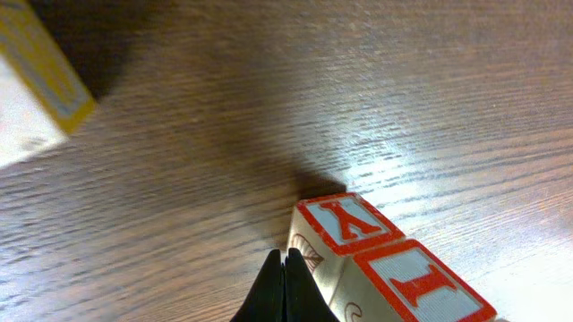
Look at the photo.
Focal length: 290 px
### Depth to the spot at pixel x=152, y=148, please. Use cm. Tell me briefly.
Maybe 9.1 cm.

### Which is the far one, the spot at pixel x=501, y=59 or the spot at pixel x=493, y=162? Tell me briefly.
I'd go with the spot at pixel x=493, y=162.

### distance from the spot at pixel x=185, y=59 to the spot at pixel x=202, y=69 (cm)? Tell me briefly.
Estimated: 0.5 cm.

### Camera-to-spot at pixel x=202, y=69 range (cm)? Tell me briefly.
Somewhere near 8.8 cm.

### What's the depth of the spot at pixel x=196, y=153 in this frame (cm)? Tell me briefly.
It's 9.6 cm away.

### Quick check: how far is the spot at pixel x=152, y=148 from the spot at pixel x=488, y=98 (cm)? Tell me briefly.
roughly 15.0 cm

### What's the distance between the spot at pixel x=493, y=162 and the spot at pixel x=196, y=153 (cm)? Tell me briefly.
Best guess: 15.8 cm.

